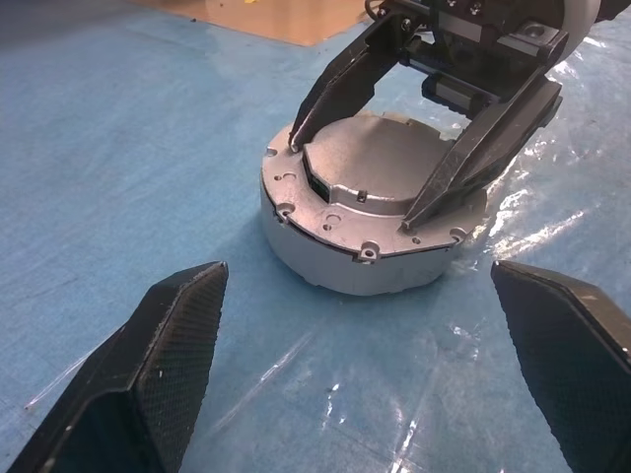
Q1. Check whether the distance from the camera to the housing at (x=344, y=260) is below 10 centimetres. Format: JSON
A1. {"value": false}

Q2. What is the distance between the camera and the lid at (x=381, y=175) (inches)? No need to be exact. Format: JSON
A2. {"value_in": 6}

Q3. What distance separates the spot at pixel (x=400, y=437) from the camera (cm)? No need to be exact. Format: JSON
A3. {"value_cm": 12}

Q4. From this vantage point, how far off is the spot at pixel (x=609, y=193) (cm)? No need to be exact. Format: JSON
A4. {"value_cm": 22}

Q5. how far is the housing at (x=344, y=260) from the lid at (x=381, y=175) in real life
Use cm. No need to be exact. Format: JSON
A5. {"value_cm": 4}

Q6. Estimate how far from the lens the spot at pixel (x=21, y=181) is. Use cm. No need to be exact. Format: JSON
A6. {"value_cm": 21}

